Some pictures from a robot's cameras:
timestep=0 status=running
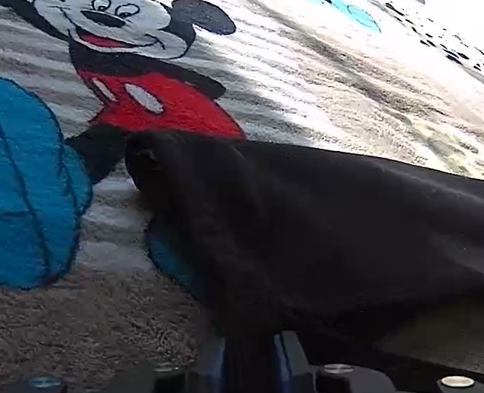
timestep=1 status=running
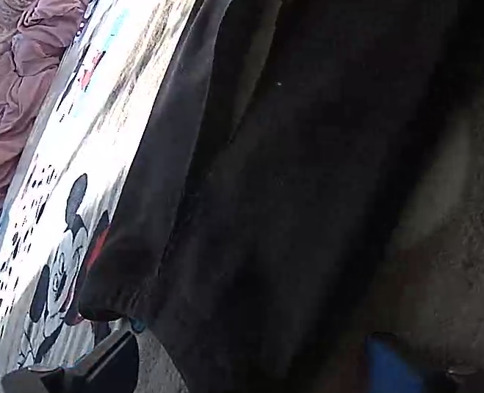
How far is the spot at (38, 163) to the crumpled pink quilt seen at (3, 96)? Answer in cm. approx 60.6 cm
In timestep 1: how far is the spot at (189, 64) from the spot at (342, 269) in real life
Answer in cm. It comes to 21.8 cm.
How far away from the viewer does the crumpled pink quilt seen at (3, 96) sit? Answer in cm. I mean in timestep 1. The camera is 143.9 cm from the crumpled pink quilt seen at (3, 96).
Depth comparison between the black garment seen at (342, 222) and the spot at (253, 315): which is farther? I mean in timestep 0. That's the black garment seen at (342, 222).
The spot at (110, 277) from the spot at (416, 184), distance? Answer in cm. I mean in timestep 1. I get 17.9 cm.
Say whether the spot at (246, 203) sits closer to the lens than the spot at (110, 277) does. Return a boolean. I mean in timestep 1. True
